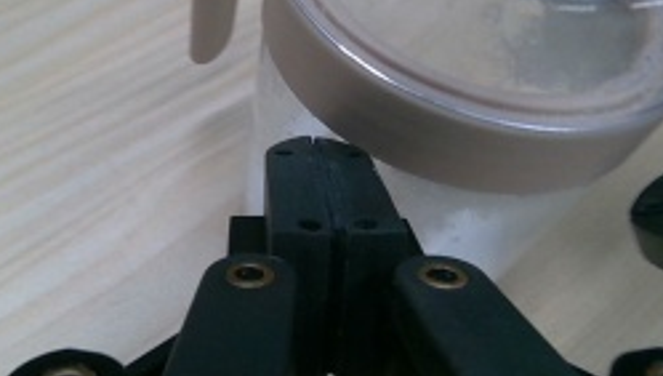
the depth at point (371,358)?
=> 85 millimeters.
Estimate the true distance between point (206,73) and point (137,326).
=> 97 millimeters.
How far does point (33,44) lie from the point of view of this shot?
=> 199 millimeters.
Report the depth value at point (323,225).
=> 85 millimeters.
